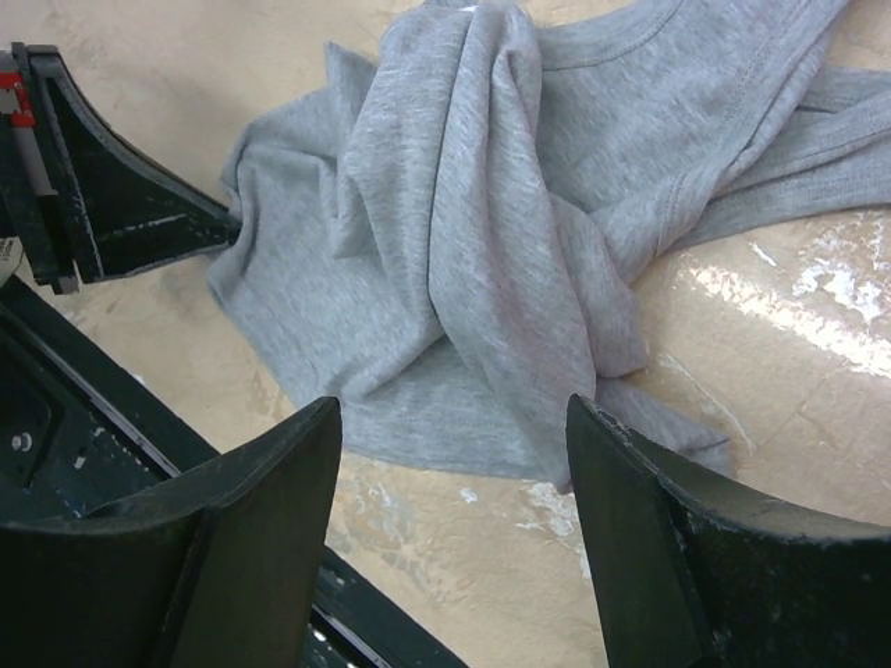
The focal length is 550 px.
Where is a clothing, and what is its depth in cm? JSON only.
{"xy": [453, 212], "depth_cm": 19.6}
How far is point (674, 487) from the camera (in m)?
0.08
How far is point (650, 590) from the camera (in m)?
0.08
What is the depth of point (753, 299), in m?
0.22
